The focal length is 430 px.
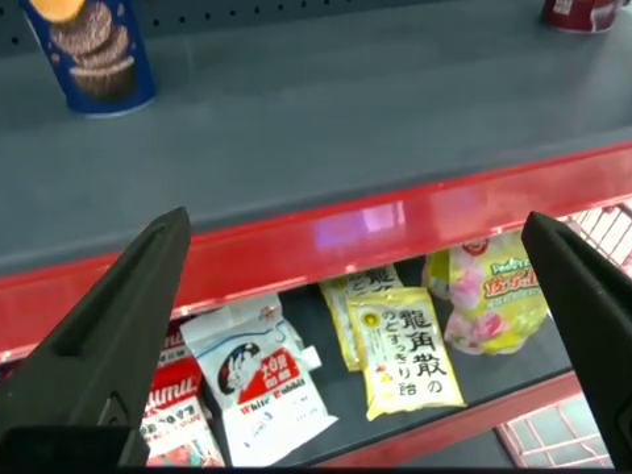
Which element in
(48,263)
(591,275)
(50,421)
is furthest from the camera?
(48,263)

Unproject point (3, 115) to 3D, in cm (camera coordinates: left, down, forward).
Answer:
(23.2, -9.0, 32.8)

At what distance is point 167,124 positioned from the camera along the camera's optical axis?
1.002 ft

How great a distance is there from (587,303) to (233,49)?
1.270 ft

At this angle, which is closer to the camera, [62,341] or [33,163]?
[62,341]

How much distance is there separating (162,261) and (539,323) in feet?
2.064

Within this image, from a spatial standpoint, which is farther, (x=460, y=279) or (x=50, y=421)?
(x=460, y=279)

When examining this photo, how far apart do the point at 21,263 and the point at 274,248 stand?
122mm

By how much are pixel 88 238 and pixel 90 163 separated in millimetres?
75

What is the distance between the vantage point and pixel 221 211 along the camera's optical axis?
230mm

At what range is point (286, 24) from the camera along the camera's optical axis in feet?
1.487

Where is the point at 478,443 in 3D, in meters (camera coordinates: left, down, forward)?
(-0.351, 0.444, 0.916)

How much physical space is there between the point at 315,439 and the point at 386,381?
4.66 inches

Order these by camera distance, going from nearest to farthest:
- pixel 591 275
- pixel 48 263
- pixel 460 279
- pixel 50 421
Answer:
pixel 50 421 < pixel 591 275 < pixel 48 263 < pixel 460 279

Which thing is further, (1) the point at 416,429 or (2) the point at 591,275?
(1) the point at 416,429

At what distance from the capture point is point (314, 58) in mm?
383

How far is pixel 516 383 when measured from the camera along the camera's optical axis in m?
0.598

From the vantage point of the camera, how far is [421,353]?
1.985 ft

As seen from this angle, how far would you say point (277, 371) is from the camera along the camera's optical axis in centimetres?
57.0

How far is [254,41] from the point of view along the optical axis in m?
0.417

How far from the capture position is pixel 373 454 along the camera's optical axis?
0.549 m

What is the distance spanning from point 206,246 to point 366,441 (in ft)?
1.423

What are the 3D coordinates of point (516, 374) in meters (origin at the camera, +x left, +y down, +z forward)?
(-0.287, 0.196, 0.607)
